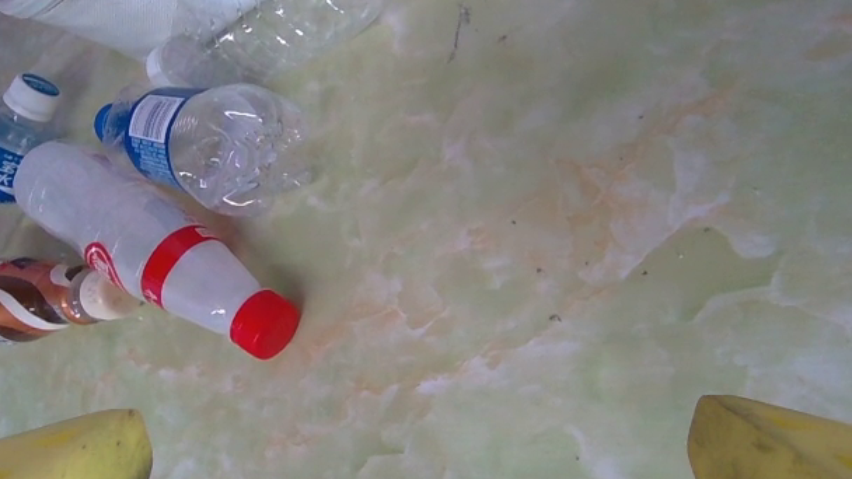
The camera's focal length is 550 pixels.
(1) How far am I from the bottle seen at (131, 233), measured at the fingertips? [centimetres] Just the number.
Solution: 24.0
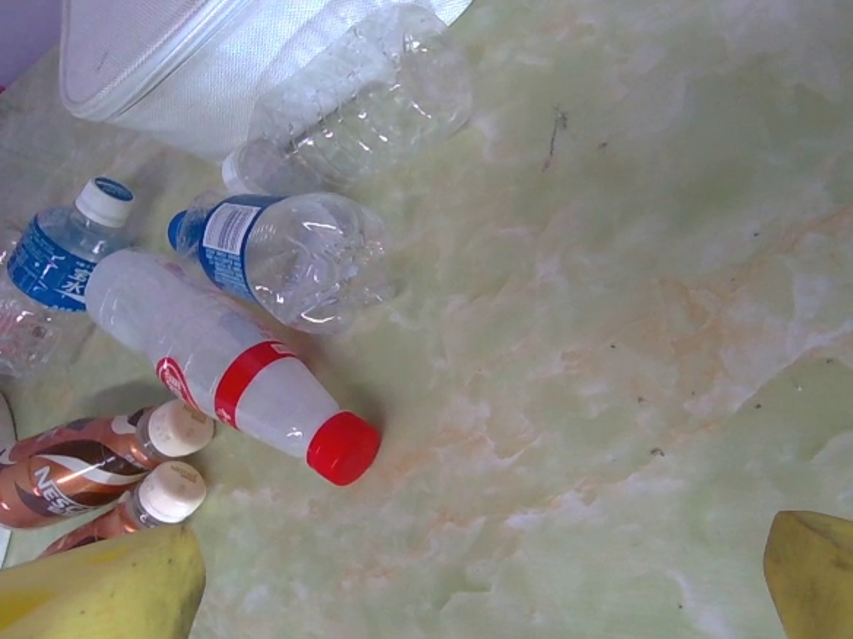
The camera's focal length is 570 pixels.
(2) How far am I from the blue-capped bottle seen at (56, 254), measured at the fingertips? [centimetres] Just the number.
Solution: 40.2
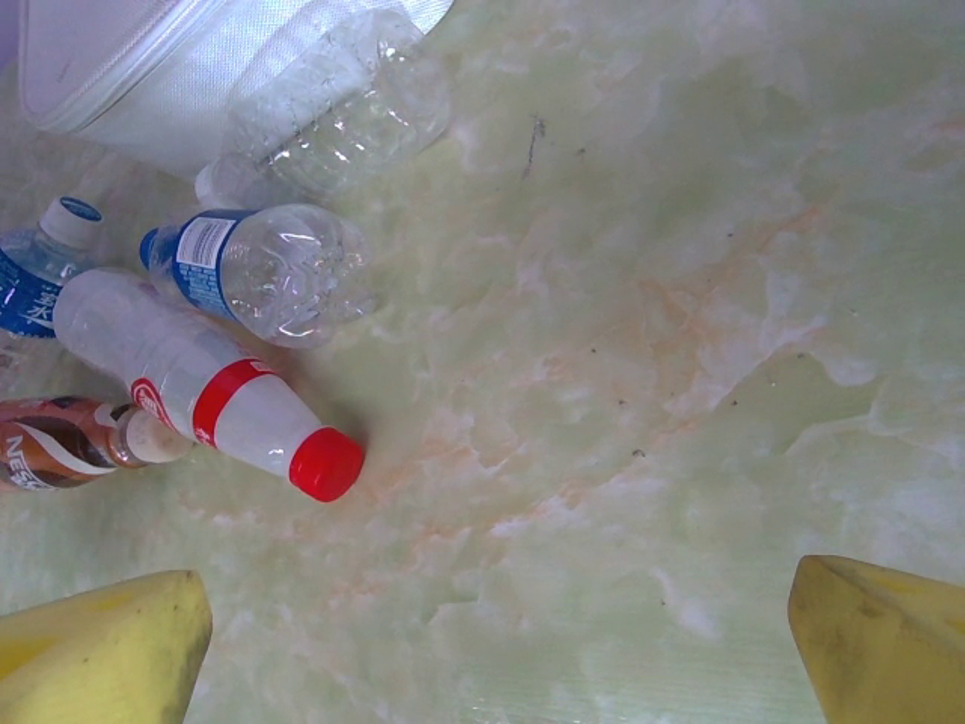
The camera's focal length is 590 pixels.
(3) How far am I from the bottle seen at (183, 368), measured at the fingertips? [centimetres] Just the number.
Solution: 24.0
